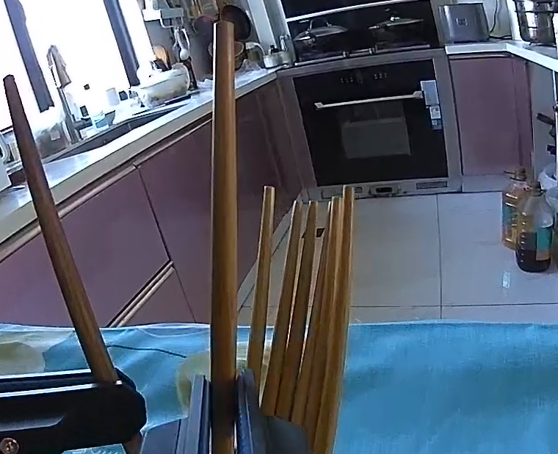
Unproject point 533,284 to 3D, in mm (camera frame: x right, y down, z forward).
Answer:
(975, 188, 1512)

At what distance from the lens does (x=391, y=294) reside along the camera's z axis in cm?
168.0

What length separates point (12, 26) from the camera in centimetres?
149.9

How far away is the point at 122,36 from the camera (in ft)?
7.284

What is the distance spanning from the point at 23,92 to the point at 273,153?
1266mm

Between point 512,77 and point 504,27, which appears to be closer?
point 512,77

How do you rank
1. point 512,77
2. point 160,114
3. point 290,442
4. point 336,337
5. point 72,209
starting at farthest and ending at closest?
1. point 512,77
2. point 160,114
3. point 72,209
4. point 336,337
5. point 290,442

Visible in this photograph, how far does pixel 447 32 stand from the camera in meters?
2.133

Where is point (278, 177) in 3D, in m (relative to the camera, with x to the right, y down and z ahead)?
(0.001, -0.263, 2.394)

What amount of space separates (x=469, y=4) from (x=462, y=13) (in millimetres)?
68

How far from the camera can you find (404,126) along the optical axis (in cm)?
228.1

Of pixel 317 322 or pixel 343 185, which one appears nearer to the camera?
pixel 317 322

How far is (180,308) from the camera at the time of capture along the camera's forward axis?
131.2 cm

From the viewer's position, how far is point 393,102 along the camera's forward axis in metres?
2.239

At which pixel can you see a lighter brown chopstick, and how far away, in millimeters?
[225, 225], 128 millimeters

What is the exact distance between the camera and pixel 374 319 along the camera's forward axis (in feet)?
5.128

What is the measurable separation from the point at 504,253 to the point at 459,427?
1.711 m

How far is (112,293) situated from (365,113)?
171.3cm
